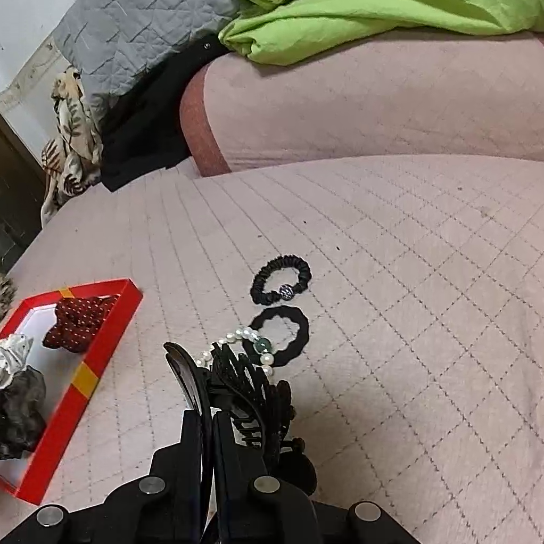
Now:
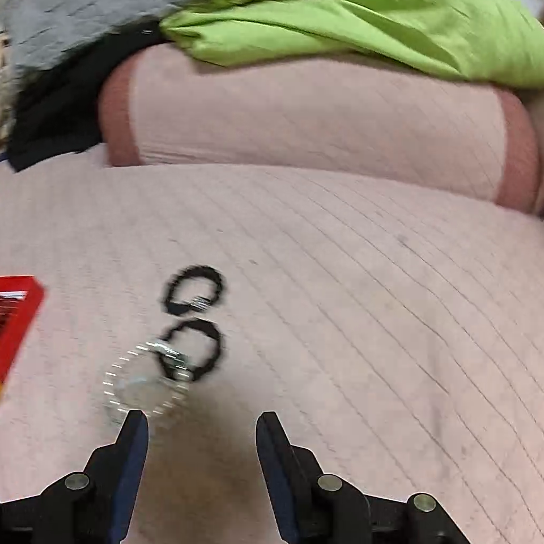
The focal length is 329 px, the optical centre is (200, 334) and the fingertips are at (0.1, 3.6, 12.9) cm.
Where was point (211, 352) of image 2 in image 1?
[298, 337]
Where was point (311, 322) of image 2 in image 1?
[396, 301]
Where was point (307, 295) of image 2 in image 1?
[392, 275]
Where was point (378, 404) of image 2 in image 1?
[467, 384]
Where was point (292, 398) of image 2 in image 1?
[377, 380]
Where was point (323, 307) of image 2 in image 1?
[408, 286]
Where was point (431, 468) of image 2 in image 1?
[524, 456]
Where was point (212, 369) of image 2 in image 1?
[299, 354]
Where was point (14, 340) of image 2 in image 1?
[110, 336]
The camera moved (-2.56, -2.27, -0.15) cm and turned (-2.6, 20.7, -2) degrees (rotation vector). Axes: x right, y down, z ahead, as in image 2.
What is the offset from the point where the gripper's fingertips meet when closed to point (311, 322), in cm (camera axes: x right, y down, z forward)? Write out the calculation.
In image 1: (396, 301)
Lens distortion: too large to triangulate
Estimated depth ~ 26.2 cm
Right of the camera ~ 9.2 cm
Down from the camera ~ -1.0 cm
From the fingertips = (right, down, depth) - fingertips = (9.2, -1.0, 26.2) - (0.1, 3.6, 12.9) = (9.1, -4.6, 13.3) cm
Between the fingers? no
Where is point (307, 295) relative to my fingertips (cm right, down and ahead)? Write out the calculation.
In image 1: (392, 275)
Lens distortion: too large to triangulate
Estimated depth ~ 27.9 cm
Right of the camera ~ 9.4 cm
Down from the camera ~ -3.5 cm
From the fingertips = (right, down, depth) - fingertips = (9.4, -3.5, 27.9) - (0.1, 3.6, 12.9) = (9.3, -7.1, 15.0) cm
Between the fingers? no
